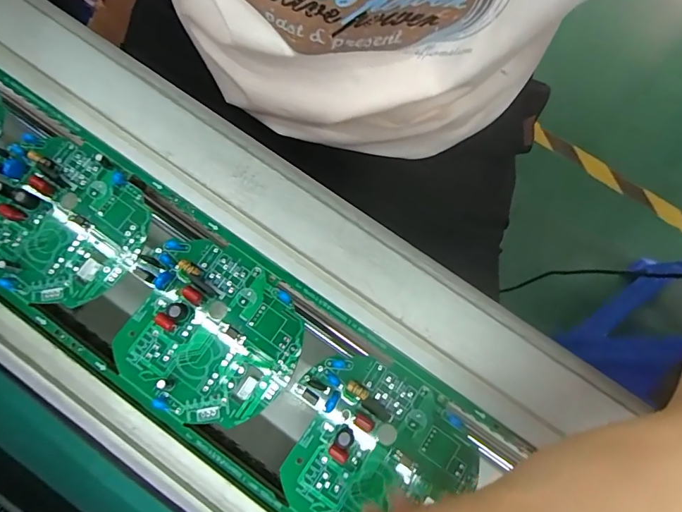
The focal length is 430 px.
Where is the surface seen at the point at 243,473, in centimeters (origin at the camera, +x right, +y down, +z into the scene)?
(-4.7, 10.5, 20.7)

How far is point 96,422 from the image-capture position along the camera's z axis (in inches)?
7.94

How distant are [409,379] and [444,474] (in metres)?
0.047

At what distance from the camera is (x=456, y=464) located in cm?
21.1

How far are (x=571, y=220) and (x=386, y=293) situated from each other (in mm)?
1009

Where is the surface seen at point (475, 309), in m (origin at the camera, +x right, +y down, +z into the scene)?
(0.067, 0.027, 0.216)

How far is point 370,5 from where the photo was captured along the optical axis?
217 millimetres

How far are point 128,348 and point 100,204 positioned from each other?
0.080 m

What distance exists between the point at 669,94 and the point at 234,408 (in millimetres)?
1189

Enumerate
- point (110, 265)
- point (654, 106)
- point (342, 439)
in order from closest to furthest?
1. point (342, 439)
2. point (110, 265)
3. point (654, 106)

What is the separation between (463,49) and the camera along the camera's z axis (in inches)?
9.62

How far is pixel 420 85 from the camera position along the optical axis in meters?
0.272

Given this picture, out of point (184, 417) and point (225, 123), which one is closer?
point (184, 417)

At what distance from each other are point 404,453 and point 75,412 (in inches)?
6.25

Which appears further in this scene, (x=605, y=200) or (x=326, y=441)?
(x=605, y=200)

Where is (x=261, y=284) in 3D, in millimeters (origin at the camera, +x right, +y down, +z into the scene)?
(-42, 15, 226)

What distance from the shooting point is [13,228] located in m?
0.226

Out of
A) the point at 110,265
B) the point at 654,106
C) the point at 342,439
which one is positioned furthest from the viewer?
the point at 654,106

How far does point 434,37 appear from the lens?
252 mm

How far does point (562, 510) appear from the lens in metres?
0.122

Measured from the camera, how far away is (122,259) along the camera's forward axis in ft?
0.739

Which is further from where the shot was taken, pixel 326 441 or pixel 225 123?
pixel 225 123

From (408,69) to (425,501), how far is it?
0.803 feet
